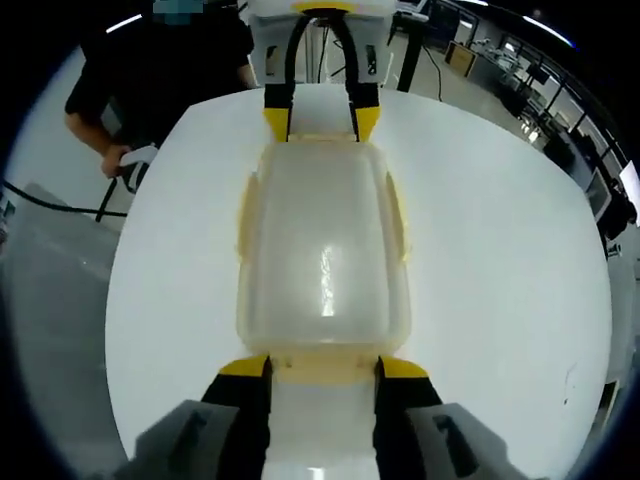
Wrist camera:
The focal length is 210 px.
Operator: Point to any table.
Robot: 500,249
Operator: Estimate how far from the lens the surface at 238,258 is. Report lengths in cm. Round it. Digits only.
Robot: 14
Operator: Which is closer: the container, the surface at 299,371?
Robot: surface at 299,371
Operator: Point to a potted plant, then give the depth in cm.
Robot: can't see any potted plant
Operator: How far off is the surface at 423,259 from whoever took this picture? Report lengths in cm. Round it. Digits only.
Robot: 15
